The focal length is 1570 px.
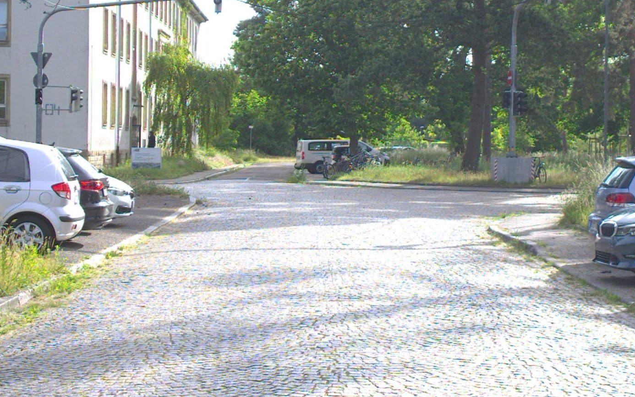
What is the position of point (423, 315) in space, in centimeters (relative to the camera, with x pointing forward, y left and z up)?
(1433, -96, -106)

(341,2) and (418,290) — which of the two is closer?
(418,290)

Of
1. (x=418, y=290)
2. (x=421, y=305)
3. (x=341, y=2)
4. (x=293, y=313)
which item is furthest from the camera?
(x=341, y=2)

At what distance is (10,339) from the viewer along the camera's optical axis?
12745 mm

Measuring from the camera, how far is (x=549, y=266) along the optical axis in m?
21.7

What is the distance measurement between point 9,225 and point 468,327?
312 inches

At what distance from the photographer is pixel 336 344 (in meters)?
12.1

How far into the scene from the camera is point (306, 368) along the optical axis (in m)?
10.7

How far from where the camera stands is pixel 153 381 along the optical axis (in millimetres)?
10193

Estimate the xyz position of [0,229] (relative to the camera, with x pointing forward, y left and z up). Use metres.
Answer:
(16.96, 3.43, -0.33)

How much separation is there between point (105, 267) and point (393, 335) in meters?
8.21

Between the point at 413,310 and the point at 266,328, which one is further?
the point at 413,310

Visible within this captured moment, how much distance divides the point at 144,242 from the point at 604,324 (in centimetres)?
1228

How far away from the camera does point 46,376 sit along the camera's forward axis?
1062cm

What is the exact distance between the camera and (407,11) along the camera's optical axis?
64.2 meters

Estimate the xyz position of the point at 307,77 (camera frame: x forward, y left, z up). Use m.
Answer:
(76.97, 0.50, 5.89)

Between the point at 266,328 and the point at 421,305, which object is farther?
the point at 421,305

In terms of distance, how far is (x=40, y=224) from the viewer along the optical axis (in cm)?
1957

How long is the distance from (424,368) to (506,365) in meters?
0.69

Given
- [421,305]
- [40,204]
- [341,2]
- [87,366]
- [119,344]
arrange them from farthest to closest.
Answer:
[341,2]
[40,204]
[421,305]
[119,344]
[87,366]

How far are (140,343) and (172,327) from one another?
1042 mm

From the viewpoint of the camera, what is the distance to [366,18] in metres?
74.3

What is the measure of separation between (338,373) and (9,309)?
15.7ft
